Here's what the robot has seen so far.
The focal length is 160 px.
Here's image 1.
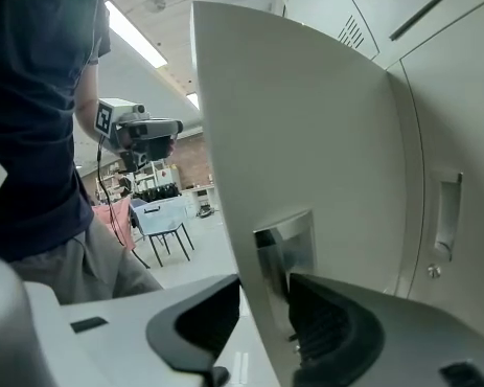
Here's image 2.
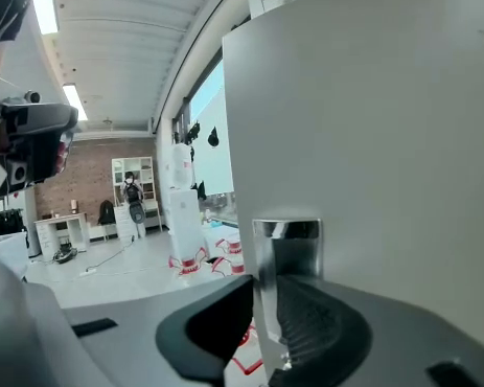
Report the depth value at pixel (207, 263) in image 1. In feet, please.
Pixel (207, 263) in image 1 is at a depth of 5.2 feet.
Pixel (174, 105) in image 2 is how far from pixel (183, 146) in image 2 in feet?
The distance from pixel (183, 146) in image 2 to pixel (174, 105) in image 2 is 6.3 feet.
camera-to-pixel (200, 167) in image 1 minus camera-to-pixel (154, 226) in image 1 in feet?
Behind pixel (154, 226) in image 1, at a greater camera distance, sits pixel (200, 167) in image 1, by 11.3 feet.
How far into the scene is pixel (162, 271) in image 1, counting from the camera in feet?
The distance from the camera to pixel (162, 271) in image 1 is 5.2 feet.
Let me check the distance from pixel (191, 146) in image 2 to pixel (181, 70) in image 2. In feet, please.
Pixel (191, 146) in image 2 and pixel (181, 70) in image 2 are 3.9 feet apart.
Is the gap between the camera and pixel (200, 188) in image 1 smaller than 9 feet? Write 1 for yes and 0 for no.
0
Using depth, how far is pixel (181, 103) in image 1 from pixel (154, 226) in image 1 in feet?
The distance of pixel (181, 103) in image 1 from pixel (154, 226) in image 1 is about 10.2 feet.
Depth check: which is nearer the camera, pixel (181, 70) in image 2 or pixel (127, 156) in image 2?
Comparing pixel (181, 70) in image 2 and pixel (127, 156) in image 2, the smaller distance from the camera belongs to pixel (181, 70) in image 2.
